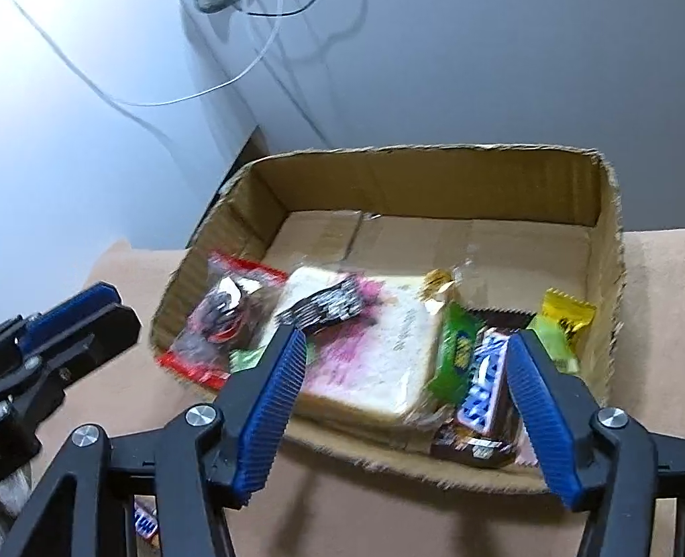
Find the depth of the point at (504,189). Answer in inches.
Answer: 9.1 inches.
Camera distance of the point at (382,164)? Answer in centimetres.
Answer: Somewhere near 26.0 centimetres.
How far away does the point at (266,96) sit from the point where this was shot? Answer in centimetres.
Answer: 71.2 centimetres from the camera.
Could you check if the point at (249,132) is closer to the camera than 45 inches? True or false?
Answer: true
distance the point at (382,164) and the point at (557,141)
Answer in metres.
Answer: Around 0.487 metres, point to point.
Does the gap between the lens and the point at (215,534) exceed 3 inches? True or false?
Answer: false
